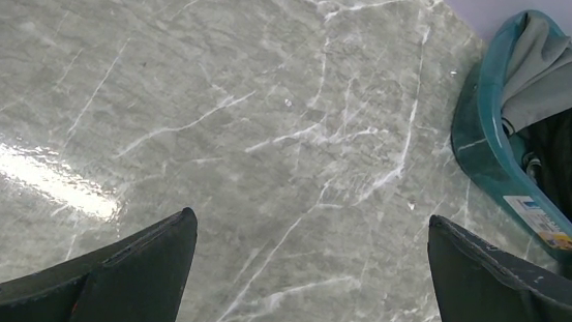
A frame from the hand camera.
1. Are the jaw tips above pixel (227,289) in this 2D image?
Yes.
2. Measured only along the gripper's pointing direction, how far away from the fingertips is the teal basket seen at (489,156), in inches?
8.8 inches forward.
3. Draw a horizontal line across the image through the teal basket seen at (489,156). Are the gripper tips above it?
No.
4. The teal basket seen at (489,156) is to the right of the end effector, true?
Yes.
